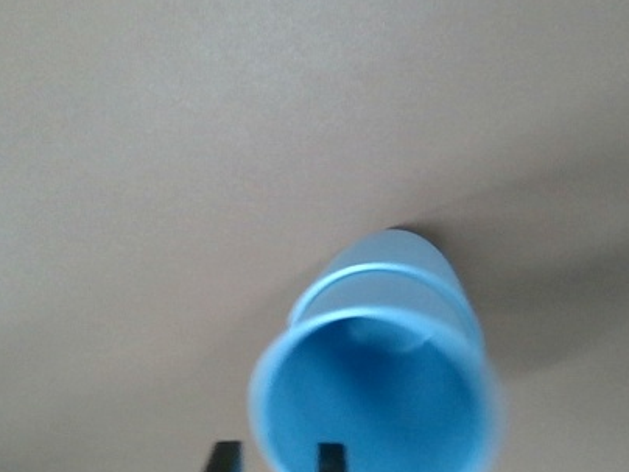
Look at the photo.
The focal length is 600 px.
can see the sky blue cup	yes
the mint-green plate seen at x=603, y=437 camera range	not visible
